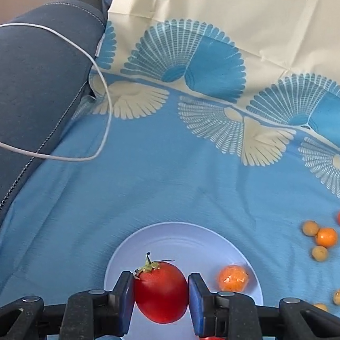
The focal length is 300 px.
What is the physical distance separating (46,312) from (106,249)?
27.1 centimetres

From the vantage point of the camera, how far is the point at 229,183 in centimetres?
48.6

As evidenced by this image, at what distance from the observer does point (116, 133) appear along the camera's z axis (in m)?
0.510

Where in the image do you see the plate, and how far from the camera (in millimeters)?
(171, 234), 377 millimeters

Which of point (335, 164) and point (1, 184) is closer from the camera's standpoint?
point (1, 184)

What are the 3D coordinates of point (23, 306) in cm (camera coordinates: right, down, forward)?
(-4.8, 4.3, 8.2)

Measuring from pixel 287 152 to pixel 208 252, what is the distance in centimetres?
32.8

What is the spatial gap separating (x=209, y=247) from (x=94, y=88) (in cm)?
38.3

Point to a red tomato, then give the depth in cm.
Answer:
[161,292], 12.8 cm

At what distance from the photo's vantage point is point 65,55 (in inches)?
16.97

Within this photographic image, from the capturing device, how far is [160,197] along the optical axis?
42.9 centimetres

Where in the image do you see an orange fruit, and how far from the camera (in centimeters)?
[234, 278], 33.4 centimeters

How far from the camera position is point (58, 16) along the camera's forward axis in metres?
0.481

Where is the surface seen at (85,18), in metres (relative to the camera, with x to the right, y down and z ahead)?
(-0.163, -0.304, 0.523)

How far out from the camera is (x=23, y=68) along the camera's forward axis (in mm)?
352

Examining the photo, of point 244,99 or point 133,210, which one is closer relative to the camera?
point 133,210

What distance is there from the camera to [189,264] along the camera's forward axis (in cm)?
36.2

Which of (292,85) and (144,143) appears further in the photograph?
(292,85)

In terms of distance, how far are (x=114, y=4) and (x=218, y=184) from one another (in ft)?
1.315

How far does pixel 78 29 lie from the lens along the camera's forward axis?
1.604ft

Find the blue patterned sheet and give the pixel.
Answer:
(171, 179)
